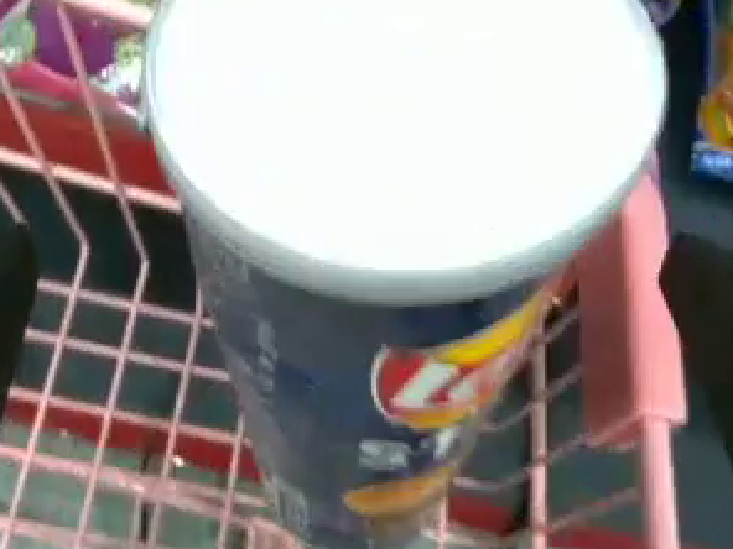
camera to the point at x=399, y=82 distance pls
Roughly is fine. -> 11 cm.
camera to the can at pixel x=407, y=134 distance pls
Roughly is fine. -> 11 cm.
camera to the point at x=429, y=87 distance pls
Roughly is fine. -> 11 cm.
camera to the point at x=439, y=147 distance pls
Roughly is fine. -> 11 cm.
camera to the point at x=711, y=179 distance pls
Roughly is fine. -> 51 cm.
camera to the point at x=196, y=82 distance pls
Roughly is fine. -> 11 cm.
